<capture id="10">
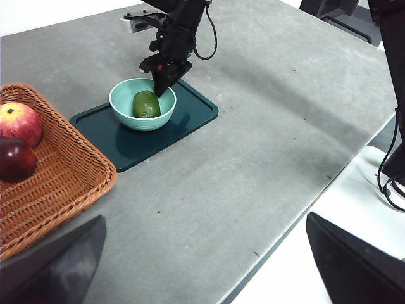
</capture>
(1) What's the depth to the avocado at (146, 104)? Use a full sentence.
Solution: From the lens, the avocado at (146, 104) is about 53.4 centimetres away.
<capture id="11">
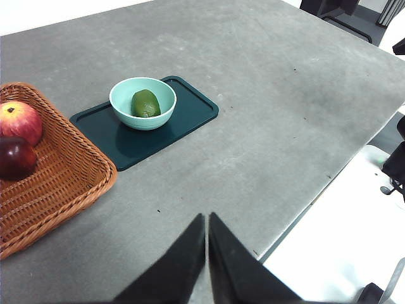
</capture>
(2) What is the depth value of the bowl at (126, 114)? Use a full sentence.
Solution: The z-distance from the camera to the bowl at (126, 114) is 50.4 centimetres.
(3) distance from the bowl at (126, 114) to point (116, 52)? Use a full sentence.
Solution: The distance from the bowl at (126, 114) to point (116, 52) is 30.5 centimetres.
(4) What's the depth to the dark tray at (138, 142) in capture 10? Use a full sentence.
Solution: The dark tray at (138, 142) in capture 10 lies at roughly 53.4 centimetres from the camera.
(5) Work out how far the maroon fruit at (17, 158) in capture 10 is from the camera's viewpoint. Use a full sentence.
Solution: The distance from the camera to the maroon fruit at (17, 158) in capture 10 is 41.1 centimetres.
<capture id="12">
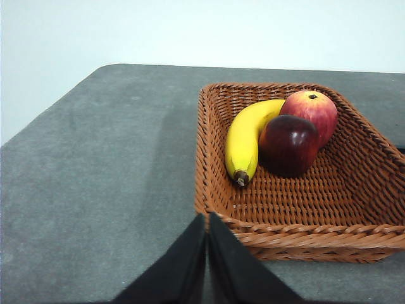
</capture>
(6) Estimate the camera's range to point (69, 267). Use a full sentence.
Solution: Seen from the camera, point (69, 267) lies at a depth of 23.4 centimetres.
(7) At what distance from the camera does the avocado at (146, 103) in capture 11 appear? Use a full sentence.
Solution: The camera's distance to the avocado at (146, 103) in capture 11 comes out to 53.7 centimetres.
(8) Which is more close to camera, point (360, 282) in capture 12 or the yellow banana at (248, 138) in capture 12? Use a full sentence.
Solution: From the camera's viewpoint, the closer of point (360, 282) in capture 12 and the yellow banana at (248, 138) in capture 12 is point (360, 282) in capture 12.
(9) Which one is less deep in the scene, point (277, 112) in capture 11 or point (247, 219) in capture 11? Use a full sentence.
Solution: Of point (277, 112) in capture 11 and point (247, 219) in capture 11, the lower depth value goes to point (247, 219) in capture 11.
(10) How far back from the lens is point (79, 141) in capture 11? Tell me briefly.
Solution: Point (79, 141) in capture 11 sits 44.0 centimetres from the camera.
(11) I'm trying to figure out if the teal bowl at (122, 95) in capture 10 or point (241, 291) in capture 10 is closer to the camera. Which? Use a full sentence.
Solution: Weighing the teal bowl at (122, 95) in capture 10 against point (241, 291) in capture 10 for camera distance, the nearer is point (241, 291) in capture 10.
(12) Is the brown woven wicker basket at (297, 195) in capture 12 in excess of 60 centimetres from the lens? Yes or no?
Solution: No.
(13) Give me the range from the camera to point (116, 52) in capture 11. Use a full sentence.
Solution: The photo places point (116, 52) in capture 11 at a depth of 73.0 centimetres.
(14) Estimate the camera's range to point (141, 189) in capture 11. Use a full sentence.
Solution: Looking through the camera, point (141, 189) in capture 11 is about 47.0 centimetres away.
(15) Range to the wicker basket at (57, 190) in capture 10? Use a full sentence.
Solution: The wicker basket at (57, 190) in capture 10 has a depth from the camera of 44.0 centimetres.
